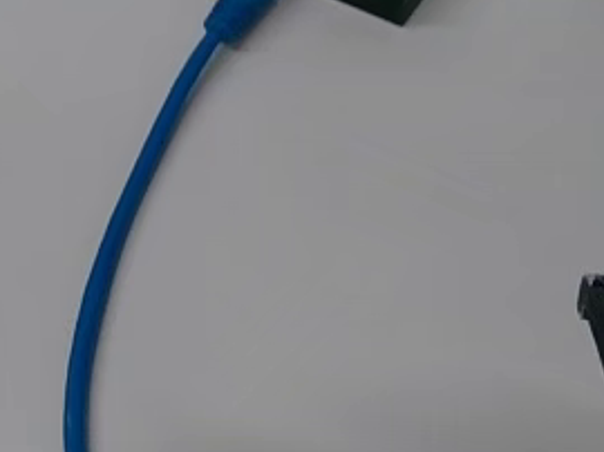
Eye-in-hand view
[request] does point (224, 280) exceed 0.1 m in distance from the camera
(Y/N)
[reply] Y
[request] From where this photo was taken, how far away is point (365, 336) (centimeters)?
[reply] 21.7 cm
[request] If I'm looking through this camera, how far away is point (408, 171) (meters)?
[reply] 0.243 m
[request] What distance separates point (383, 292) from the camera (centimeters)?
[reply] 22.4 cm
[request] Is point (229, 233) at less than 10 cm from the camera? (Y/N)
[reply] N
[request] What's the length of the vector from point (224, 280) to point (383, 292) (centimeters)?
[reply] 4.1 cm
